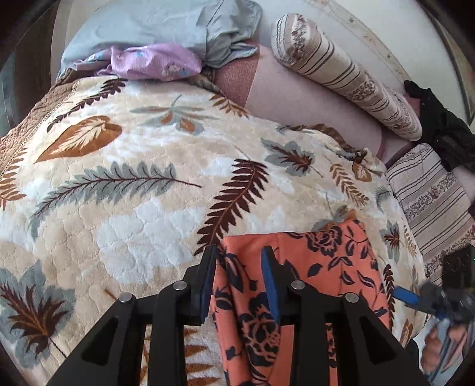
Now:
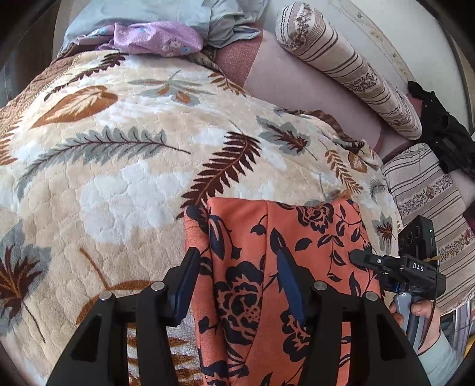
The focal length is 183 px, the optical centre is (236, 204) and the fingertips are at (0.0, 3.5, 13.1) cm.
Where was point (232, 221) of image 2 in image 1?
[247, 257]
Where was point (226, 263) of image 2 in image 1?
[245, 296]
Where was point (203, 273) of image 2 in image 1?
[225, 308]
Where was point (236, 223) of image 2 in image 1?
[250, 258]
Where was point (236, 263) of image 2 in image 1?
[255, 294]
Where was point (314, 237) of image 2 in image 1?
[324, 262]
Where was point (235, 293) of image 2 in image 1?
[258, 322]
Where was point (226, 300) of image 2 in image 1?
[250, 330]
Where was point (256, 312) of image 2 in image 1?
[276, 338]
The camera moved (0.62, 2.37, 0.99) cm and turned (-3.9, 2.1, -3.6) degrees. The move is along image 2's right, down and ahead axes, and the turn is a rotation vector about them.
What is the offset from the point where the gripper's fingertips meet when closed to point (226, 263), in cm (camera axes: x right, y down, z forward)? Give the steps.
Match in image 1: (245, 296)
Lens distortion: too large to triangulate
Estimated depth ≈ 12.8 cm
Right of the camera ≈ -0.8 cm
Down from the camera ≈ 4.3 cm
From the fingertips = (right, down, depth) - fingertips = (-0.8, 4.3, 12.8) - (0.0, 3.5, 13.1) = (-0.8, 0.8, -0.3) cm
Would the fingertips close on that exact spot? yes
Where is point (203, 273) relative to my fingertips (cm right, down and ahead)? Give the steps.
Match in image 1: (225, 308)
Lens distortion: too large to triangulate
Estimated depth ≈ 12.0 cm
Right of the camera ≈ -2.4 cm
Down from the camera ≈ 4.8 cm
From the fingertips = (right, down, depth) - fingertips = (-2.4, 4.8, 12.0) - (0.0, 3.5, 13.1) = (-2.4, 1.3, -1.1) cm
Would the fingertips close on that exact spot? maybe
